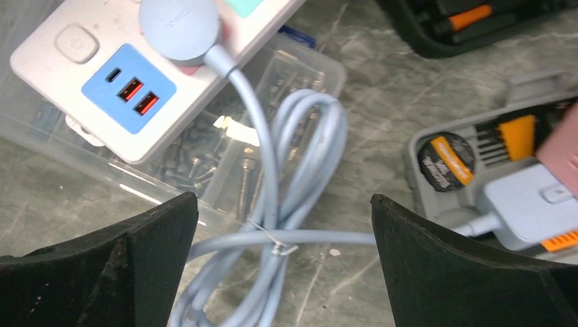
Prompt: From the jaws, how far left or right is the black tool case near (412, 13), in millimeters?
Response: 89 right

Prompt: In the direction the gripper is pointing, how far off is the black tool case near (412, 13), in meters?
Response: 0.132

